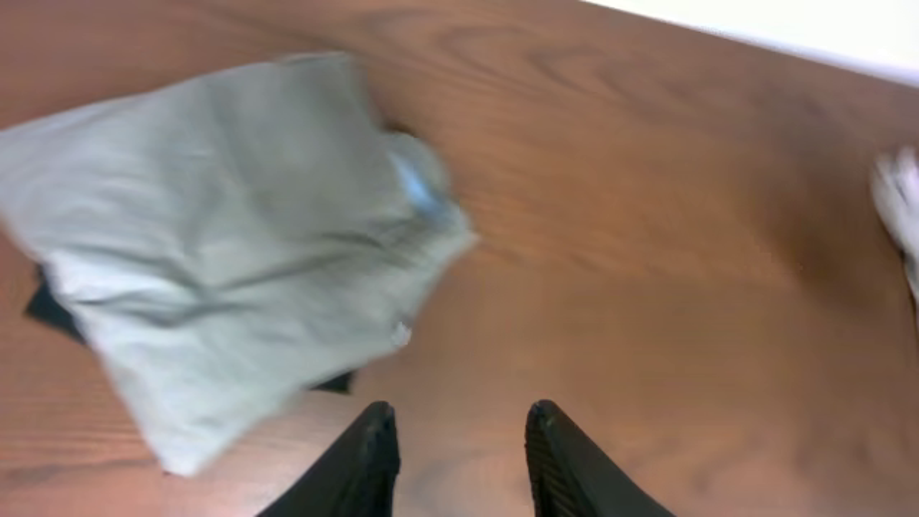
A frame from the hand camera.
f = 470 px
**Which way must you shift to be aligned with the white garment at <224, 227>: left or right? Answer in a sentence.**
To grasp the white garment at <224, 227>, the jaws have to slide left.

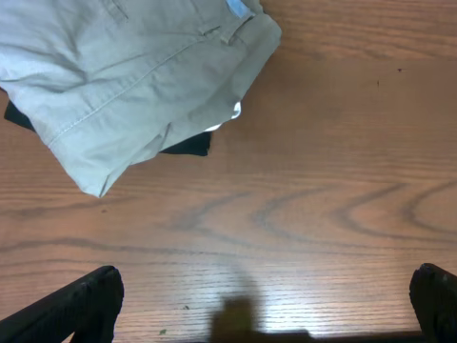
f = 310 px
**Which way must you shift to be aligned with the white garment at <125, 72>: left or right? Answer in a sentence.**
To grasp the white garment at <125, 72>, the jaws have to slide left.

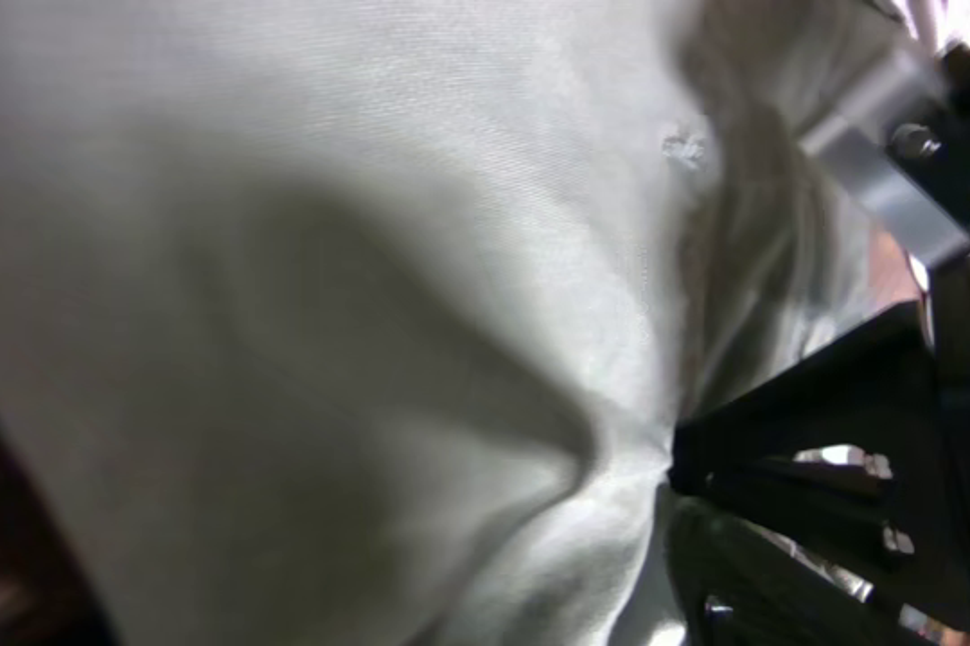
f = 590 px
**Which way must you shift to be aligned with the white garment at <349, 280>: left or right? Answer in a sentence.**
To grasp the white garment at <349, 280>, the jaws have to slide left.

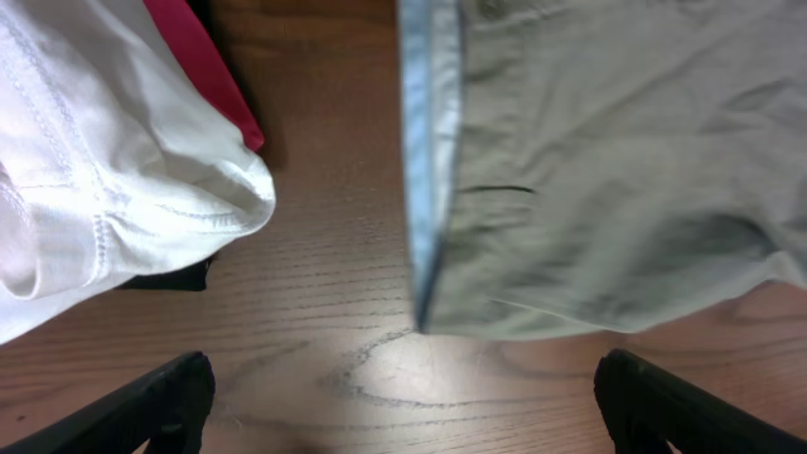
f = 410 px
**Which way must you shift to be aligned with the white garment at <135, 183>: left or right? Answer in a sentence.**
To grasp the white garment at <135, 183>, the jaws have to slide left.

